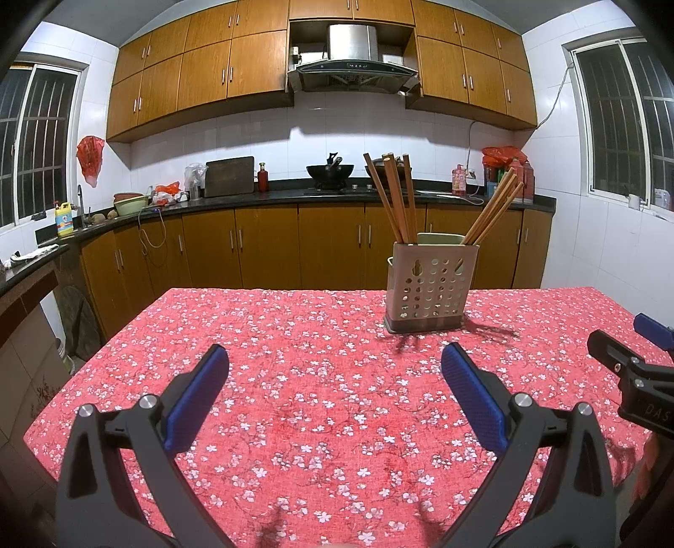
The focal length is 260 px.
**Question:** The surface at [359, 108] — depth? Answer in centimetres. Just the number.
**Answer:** 173.4

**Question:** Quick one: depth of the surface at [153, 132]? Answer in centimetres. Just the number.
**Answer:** 160.6

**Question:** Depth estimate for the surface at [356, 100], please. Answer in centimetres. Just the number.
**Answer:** 170.9

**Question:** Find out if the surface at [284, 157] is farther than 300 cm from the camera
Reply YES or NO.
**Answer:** NO

